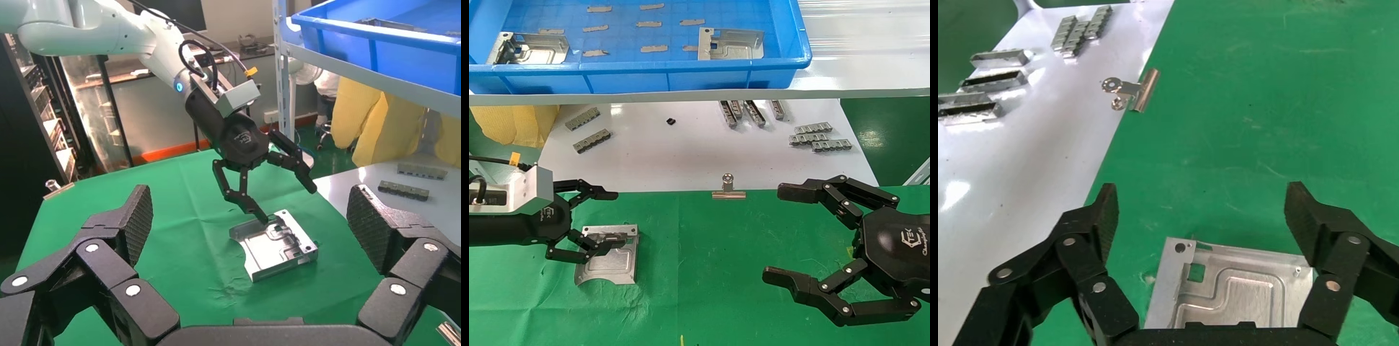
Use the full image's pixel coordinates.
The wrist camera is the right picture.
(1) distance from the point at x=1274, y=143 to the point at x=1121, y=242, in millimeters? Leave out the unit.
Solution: 179
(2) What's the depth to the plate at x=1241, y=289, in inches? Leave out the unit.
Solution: 9.5
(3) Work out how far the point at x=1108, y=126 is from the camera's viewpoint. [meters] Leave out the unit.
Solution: 0.546
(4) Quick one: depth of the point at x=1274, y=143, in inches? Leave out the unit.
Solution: 12.4
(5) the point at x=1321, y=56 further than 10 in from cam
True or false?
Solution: true
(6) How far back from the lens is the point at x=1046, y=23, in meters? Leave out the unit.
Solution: 0.817
